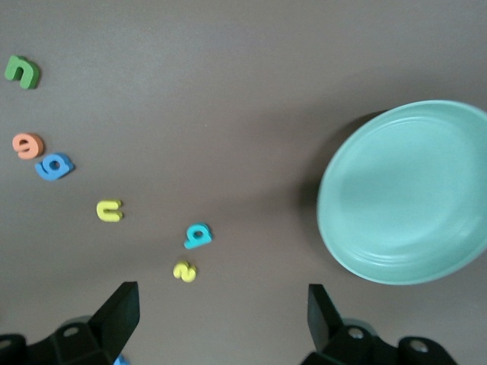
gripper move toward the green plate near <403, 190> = 18.1 centimeters to the right, then 3.5 centimeters up, then 15.2 centimeters forward.
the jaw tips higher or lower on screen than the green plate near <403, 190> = Lower.
